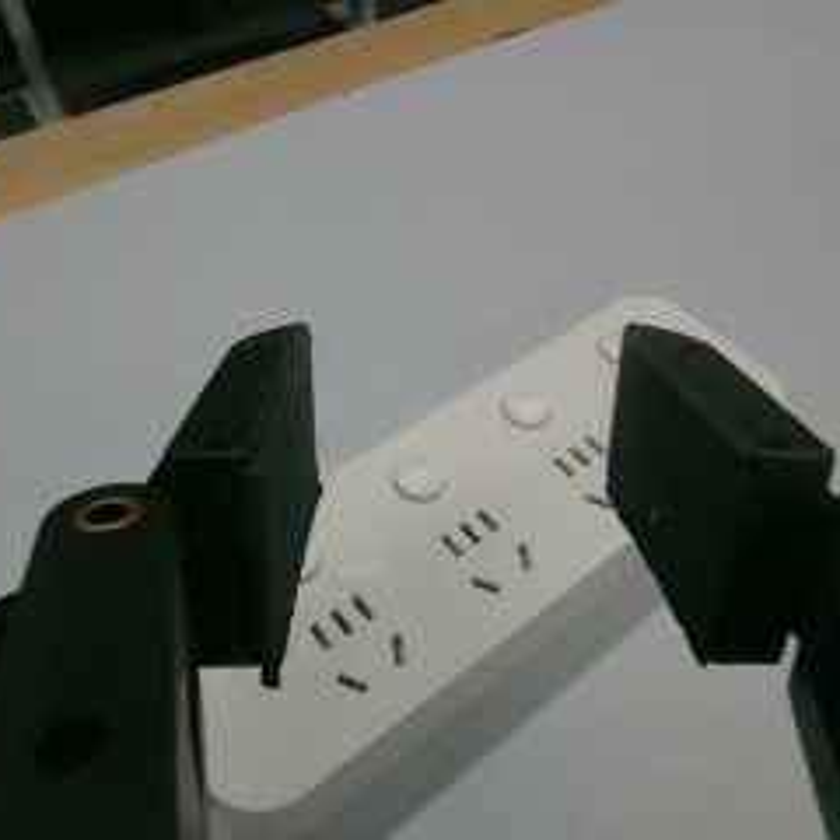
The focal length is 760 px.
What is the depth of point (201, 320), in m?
0.304
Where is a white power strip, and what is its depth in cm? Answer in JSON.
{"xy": [470, 547], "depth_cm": 20.5}
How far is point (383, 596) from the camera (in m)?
0.196
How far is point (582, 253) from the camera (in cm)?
32.9
